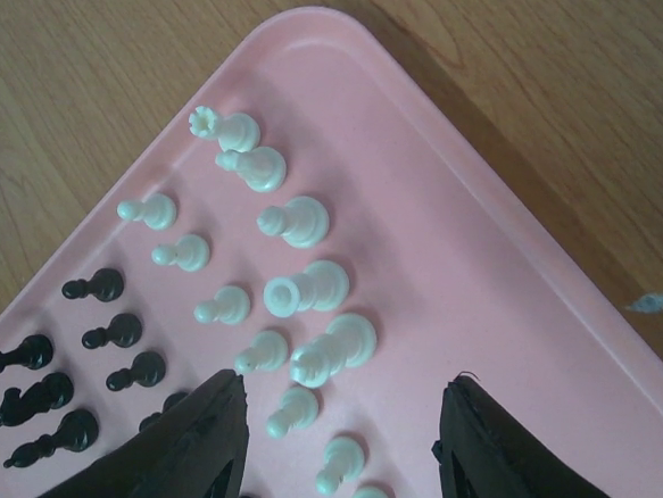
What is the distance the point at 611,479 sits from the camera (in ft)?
0.45

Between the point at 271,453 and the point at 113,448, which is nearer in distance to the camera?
the point at 271,453

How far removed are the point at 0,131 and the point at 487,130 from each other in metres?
0.25

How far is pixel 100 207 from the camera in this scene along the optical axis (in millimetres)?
195

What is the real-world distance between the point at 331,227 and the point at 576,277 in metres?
0.08

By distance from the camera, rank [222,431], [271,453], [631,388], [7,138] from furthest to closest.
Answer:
[7,138] → [271,453] → [631,388] → [222,431]

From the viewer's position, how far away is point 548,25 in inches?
5.59

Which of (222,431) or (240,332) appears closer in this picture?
(222,431)

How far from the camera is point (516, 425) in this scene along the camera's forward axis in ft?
0.23

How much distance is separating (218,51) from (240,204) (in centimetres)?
6.7

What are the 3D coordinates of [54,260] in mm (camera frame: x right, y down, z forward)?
(-128, 5, 207)

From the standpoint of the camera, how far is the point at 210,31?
0.19 m

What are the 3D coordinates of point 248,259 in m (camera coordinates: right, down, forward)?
(-0.034, 0.004, 0.183)

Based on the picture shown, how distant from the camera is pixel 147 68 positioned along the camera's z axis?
0.20m

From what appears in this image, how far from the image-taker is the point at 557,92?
0.465ft

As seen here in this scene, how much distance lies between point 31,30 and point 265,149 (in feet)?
0.53

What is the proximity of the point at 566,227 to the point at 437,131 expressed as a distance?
5.3 centimetres

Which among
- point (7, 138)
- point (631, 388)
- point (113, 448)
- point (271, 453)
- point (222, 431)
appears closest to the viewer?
point (222, 431)

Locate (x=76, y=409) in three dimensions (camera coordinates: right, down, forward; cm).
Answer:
(-12.4, 7.8, 21.9)

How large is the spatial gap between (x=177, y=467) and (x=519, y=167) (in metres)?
0.13

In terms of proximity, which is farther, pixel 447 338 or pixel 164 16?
pixel 164 16

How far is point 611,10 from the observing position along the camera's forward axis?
5.32 inches

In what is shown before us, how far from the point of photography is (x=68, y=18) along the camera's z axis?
22.0cm
